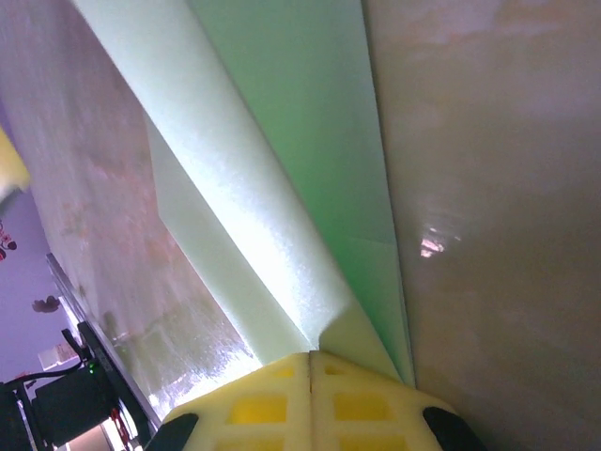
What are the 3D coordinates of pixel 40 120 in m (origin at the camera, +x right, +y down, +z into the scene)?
(-0.213, -0.086, 0.294)

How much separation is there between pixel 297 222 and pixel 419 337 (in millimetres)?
35

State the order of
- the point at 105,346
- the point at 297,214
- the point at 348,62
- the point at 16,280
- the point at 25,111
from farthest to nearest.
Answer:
the point at 16,280 > the point at 105,346 > the point at 25,111 > the point at 297,214 > the point at 348,62

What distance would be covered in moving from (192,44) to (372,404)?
0.309 ft

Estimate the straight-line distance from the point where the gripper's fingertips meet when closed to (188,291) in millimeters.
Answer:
77

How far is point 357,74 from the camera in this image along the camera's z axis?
6.1cm

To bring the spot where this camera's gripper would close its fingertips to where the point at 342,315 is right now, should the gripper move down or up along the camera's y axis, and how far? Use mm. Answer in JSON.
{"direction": "up", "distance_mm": 17}

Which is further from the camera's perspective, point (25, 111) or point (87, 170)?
point (25, 111)

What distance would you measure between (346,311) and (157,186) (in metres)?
0.10

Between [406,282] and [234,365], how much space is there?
0.09 meters

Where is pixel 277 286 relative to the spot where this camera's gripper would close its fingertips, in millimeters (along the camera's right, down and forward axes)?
(-9, -21, 4)

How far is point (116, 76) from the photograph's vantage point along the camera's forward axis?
0.14m

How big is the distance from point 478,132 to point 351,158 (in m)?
0.02

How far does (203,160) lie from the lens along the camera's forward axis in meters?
0.11

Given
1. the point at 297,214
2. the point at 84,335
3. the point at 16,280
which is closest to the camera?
the point at 297,214

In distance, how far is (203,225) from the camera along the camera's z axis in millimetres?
121

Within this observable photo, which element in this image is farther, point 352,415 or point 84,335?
point 84,335

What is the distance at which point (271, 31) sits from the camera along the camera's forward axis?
7.2cm

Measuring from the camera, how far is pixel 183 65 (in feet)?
0.33

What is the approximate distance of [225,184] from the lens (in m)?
0.10

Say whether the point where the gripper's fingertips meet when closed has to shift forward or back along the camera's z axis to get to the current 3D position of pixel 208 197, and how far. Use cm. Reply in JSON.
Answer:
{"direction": "forward", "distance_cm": 1.9}

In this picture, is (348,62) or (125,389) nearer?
(348,62)

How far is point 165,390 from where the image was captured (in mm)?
234

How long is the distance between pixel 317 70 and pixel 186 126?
5.7 centimetres

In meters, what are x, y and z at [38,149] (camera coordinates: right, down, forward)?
(-0.258, -0.074, 0.352)

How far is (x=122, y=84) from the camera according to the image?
140 millimetres

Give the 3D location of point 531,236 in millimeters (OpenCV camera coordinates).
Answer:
(30, 1, 48)
